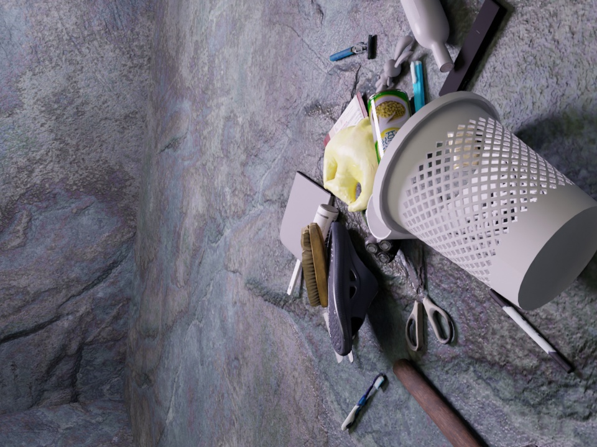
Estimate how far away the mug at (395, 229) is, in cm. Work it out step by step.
Opposite edges: (371, 196), (419, 239)
True span across the line of sight ≈ 9.7 cm
Apparent span = √((419 − 371)² + (239 − 196)²) = 64 px
Focal length ≈ 570 px
Distance = focal length × true span / apparent span = 570 × 9.7 / 64 = 86.4 cm
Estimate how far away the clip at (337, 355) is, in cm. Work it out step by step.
Opposite edges: (325, 310), (341, 362)
True span across the line of sight ≈ 10.1 cm
Apparent span = √((341 − 325)² + (362 − 310)²) = 54 px
Distance = focal length × true span / apparent span = 570 × 10.1 / 54 = 106.6 cm
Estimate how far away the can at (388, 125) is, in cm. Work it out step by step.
Opposite edges: (372, 95), (383, 156)
True span across the line of sight ≈ 9.7 cm
Apparent span = √((383 − 372)² + (156 − 95)²) = 62 px
Distance = focal length × true span / apparent span = 570 × 9.7 / 62 = 89.2 cm
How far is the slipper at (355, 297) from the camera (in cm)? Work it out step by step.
Opposite edges: (342, 223), (342, 356)
True span across the line of sight ≈ 23.3 cm
Apparent span = 356 − 223 = 133 px
Distance = focal length × true span / apparent span = 570 × 23.3 / 133 = 99.9 cm
